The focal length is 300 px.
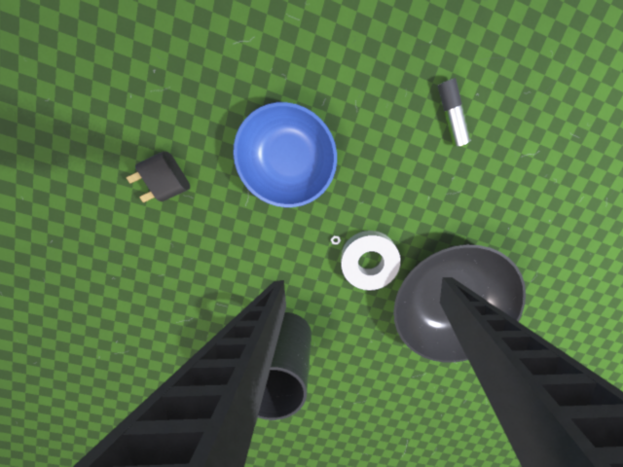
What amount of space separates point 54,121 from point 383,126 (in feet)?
1.084

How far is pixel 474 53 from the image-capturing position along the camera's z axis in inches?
11.27

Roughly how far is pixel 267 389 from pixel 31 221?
31.8cm

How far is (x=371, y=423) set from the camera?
1.471ft

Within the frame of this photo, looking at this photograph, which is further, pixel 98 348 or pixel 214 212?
pixel 98 348

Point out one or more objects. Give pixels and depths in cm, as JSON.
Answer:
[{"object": "mug", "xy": [292, 361], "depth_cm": 31.8}, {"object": "bowl", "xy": [285, 155], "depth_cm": 32.8}, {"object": "battery", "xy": [454, 112], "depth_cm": 28.9}, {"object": "plug", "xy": [161, 177], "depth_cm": 32.8}]

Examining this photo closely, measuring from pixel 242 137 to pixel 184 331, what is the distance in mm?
259

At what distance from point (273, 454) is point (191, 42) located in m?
0.552

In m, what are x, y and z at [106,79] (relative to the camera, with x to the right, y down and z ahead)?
(-0.193, -0.149, 0.323)

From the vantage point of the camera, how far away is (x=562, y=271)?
1.158 feet

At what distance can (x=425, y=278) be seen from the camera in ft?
1.192

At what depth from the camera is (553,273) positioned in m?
0.354

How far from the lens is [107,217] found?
368 millimetres

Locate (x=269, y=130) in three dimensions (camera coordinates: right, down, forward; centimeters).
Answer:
(-3.9, -10.6, 31.9)

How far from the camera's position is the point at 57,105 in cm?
33.4

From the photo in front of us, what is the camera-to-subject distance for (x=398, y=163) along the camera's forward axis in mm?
326
